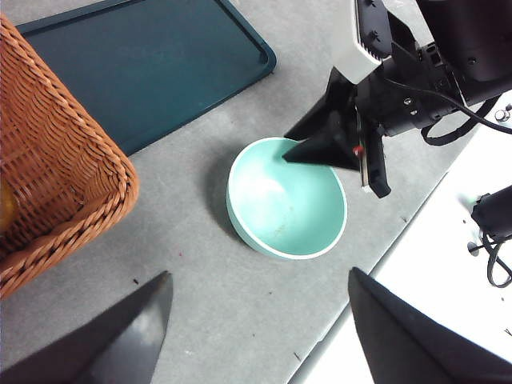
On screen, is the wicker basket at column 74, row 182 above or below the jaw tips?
Above.

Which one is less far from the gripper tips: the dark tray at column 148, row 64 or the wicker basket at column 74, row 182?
The wicker basket.

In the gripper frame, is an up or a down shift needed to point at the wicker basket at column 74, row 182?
Down.

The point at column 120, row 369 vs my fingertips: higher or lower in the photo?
Lower.

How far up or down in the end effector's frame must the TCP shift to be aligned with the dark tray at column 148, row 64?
Up 6.3 cm.

